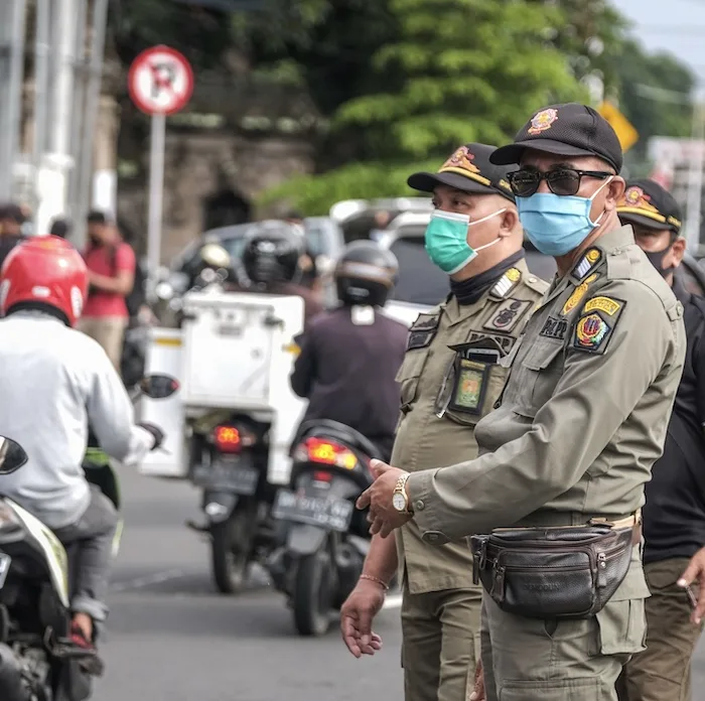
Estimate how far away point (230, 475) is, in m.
19.156
